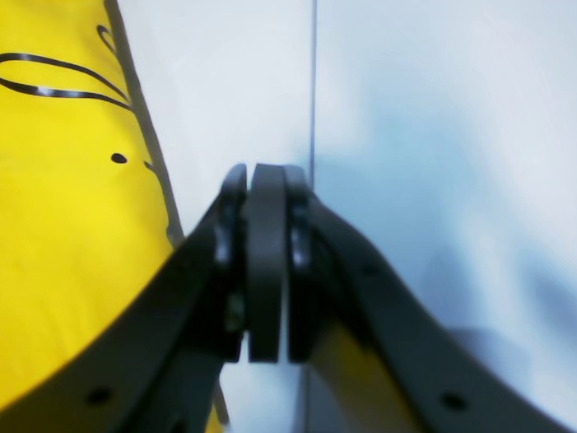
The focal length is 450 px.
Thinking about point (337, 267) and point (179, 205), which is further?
point (179, 205)

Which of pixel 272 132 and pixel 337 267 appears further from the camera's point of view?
pixel 272 132

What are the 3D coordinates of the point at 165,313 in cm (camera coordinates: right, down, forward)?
(-2.0, 1.6, 7.2)

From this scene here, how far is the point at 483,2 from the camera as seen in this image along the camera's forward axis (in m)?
0.164

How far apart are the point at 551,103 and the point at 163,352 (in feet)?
0.500

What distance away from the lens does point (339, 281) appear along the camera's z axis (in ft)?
0.273

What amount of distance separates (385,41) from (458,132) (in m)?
0.043

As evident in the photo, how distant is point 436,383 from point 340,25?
15.1 centimetres

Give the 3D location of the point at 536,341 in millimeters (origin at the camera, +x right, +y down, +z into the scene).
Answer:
(85, 43, 155)

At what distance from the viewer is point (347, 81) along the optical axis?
176mm

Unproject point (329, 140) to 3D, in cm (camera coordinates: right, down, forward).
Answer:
(1.6, -2.9, 17.8)

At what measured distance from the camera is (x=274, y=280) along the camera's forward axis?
8.7 centimetres

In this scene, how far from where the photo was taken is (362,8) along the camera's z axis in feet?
0.574

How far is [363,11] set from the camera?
175mm

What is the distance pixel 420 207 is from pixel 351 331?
0.102 metres

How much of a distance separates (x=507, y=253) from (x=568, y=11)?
0.083m

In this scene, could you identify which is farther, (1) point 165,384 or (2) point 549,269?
(2) point 549,269

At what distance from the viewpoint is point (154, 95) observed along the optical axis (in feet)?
0.658

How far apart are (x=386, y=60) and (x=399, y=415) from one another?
14.2 cm

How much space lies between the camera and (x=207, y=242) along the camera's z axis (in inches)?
3.51

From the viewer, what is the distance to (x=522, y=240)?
0.519ft
